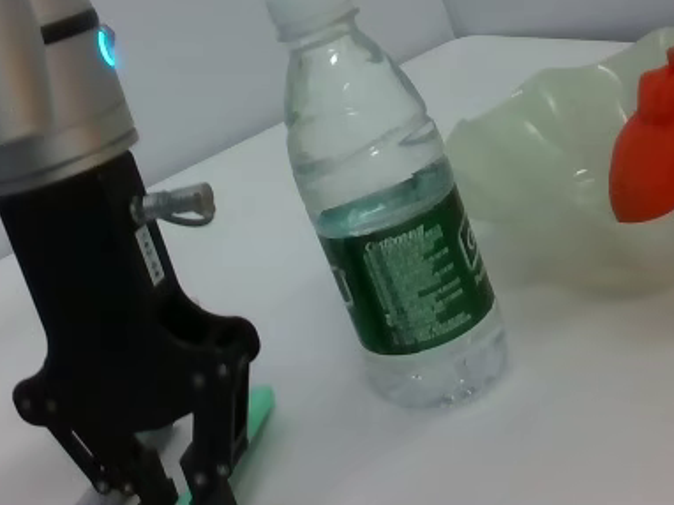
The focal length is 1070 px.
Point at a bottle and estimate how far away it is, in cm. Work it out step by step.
Position in the image: (371, 168)
Edges: (308, 216), (449, 164)
Span in pixels = sqrt((449 - 308)**2 + (216 - 164)**2) = 150 px
True span ~ 5.8 cm
Distance from the camera = focal length * true span / span in pixels = 1070 * 5.8 / 150 = 41.4 cm
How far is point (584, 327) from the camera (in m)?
0.446
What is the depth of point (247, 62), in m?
0.921
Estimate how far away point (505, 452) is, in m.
0.386
